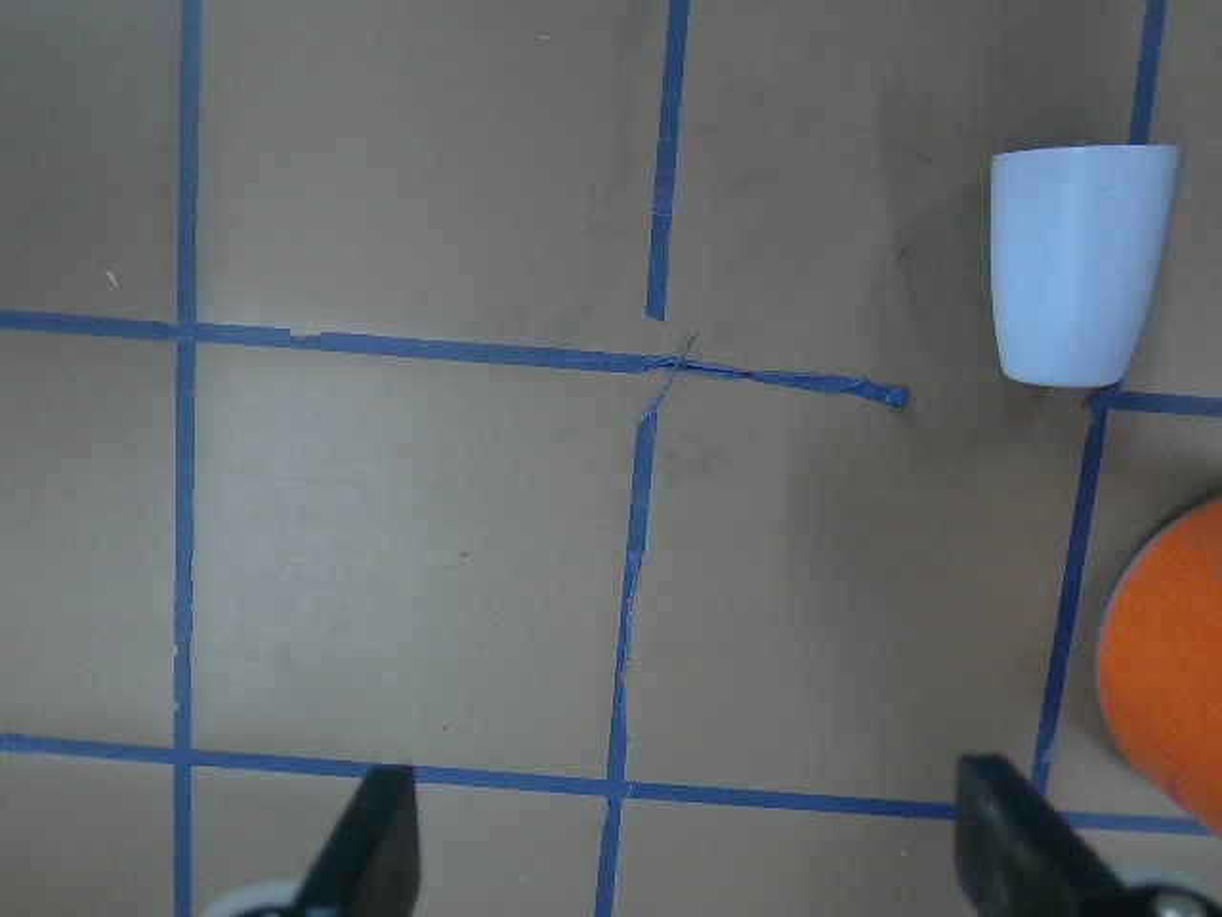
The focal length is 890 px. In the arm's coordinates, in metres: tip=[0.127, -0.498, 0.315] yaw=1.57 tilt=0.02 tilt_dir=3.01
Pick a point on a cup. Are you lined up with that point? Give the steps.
Cup: at (1079, 211)
Where the gripper would land: (641, 518)
Error right in the image ≈ 0.196 m
Error up in the image ≈ 0.143 m
Image right, in the arm's axes = (cos(yaw), sin(yaw)) = (cos(1.57), sin(1.57)) = (0.001, 1.000)
Image up, in the arm's axes = (-sin(yaw), cos(yaw)) = (-1.000, 0.001)
Move = error right × image right + error up × image up = 0.196 × (0.001, 1.000) + 0.143 × (-1.000, 0.001) = (-0.143, 0.196) m
New position = tip + move = (0.127, -0.498) + (-0.143, 0.196) = (-0.016, -0.302) m
Distance to move = √((-0.143)² + 0.196²) = 0.243 m
Lined up (within 0.02 m)? 0.243 ≥ 0.02, so no
